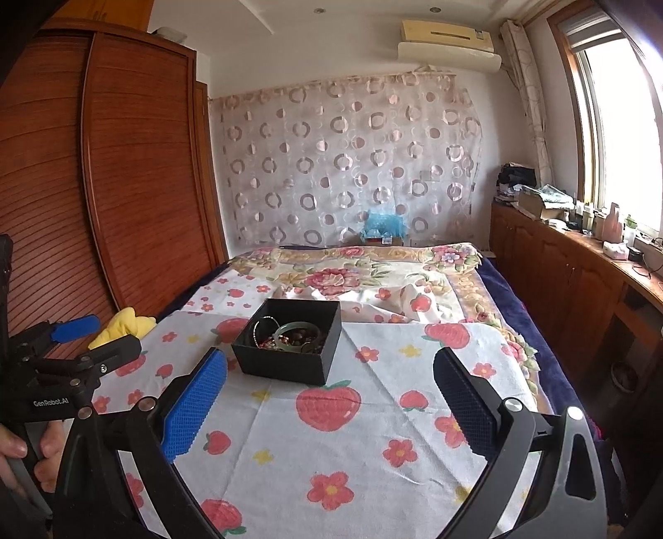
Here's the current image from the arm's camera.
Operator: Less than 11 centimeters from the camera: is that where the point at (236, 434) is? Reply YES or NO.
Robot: NO.
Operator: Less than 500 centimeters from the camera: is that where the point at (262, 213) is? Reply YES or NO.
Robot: YES.
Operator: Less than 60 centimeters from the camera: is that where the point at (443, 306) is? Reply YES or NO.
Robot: NO.
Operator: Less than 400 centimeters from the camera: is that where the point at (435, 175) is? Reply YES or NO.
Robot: YES.
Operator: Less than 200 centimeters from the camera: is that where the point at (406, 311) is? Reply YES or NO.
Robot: YES.
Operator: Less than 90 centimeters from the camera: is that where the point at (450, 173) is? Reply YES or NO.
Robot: NO.
